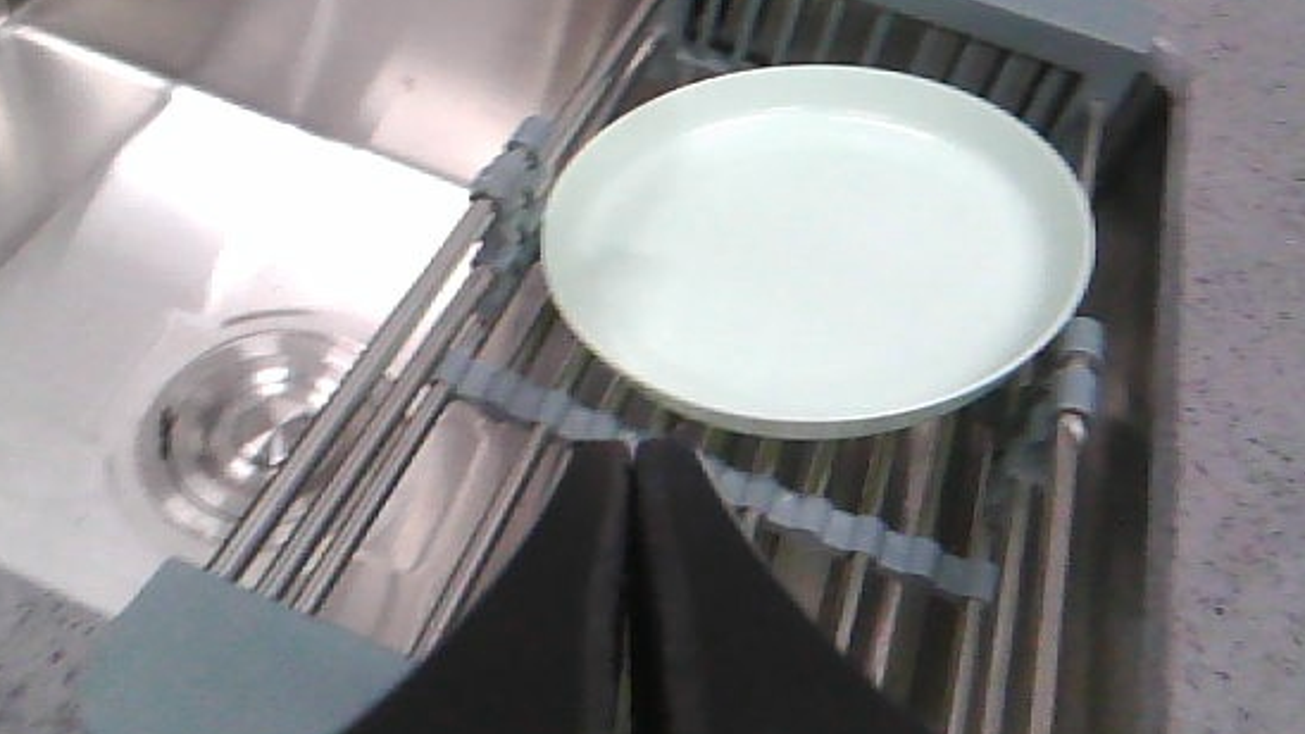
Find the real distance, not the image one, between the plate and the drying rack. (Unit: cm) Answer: 10.3 cm
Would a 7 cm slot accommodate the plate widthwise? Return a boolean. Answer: False
